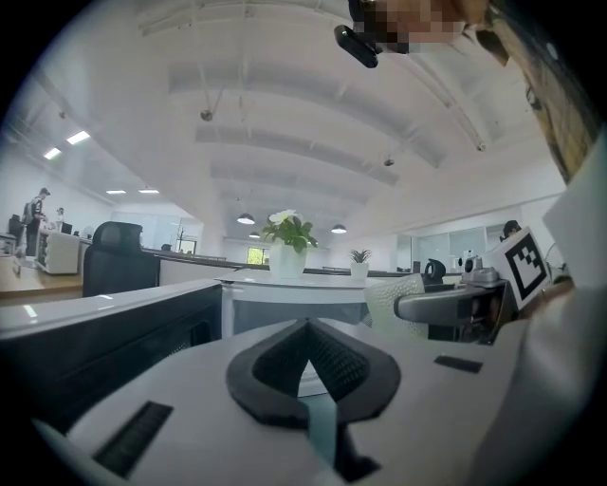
Report the depth value at pixel column 212, row 174. Use a full sentence.
Answer: From where the picture was taken, pixel column 212, row 174 is about 3.44 metres away.
From this vantage point, how far off is pixel column 426, row 318? Use a full sentence.
Answer: The distance from the camera to pixel column 426, row 318 comes out to 0.10 metres.
Find the depth of pixel column 266, row 159. Use a full sentence.
Answer: Pixel column 266, row 159 sits 3.24 metres from the camera.
Estimate the distance that separates pixel column 266, row 159 and pixel column 180, row 245. Use a full sentence.
Answer: Going straight from pixel column 266, row 159 to pixel column 180, row 245 covers 3.91 metres.
Quick one: depth of pixel column 235, row 234? Use a full sentence.
Answer: Pixel column 235, row 234 is at a depth of 5.49 metres.
Now find how far pixel column 180, row 207 is from pixel column 182, row 321. Use a full sentence.
Answer: The segment joining pixel column 182, row 321 and pixel column 180, row 207 has a length of 5.28 metres.
Is it more than 0.2 metres from the camera to pixel column 182, row 321? Return a boolean.
Answer: False
What is the depth value of pixel column 180, row 245? Use a full sentence.
Answer: The z-distance from the camera to pixel column 180, row 245 is 3.91 metres.
